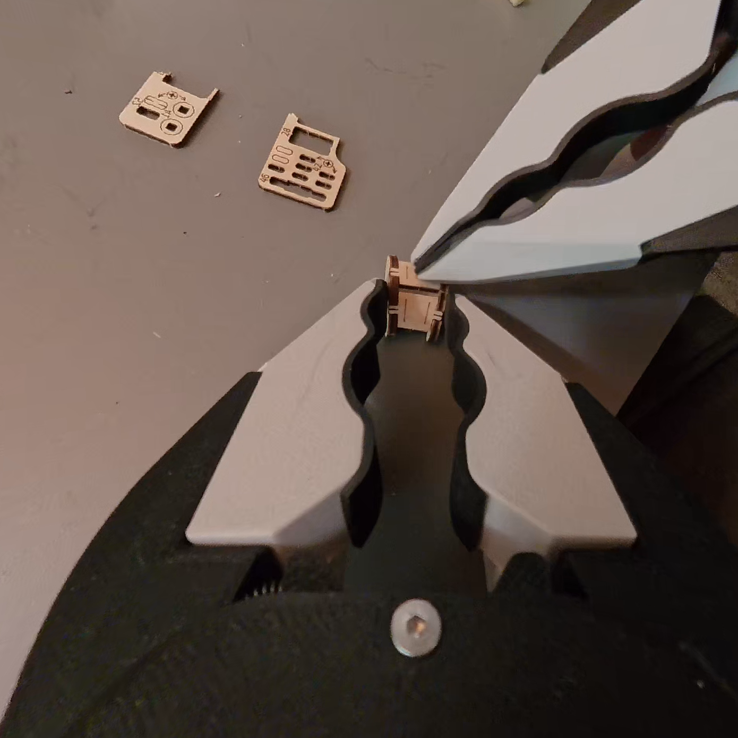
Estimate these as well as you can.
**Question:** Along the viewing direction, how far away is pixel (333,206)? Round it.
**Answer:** 6 inches

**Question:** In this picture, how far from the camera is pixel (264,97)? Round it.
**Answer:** 7 inches

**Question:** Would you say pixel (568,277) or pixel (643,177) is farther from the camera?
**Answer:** pixel (568,277)

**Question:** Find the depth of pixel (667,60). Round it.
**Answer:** 4 inches

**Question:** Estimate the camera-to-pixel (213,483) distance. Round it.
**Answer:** 3 inches

